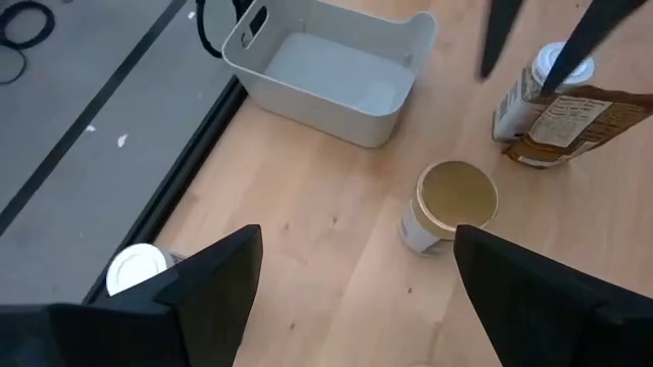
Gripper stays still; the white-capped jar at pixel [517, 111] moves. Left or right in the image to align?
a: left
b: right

a

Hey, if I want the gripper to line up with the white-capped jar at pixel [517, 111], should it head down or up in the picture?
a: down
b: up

b

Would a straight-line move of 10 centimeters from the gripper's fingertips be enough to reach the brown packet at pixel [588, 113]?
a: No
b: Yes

a

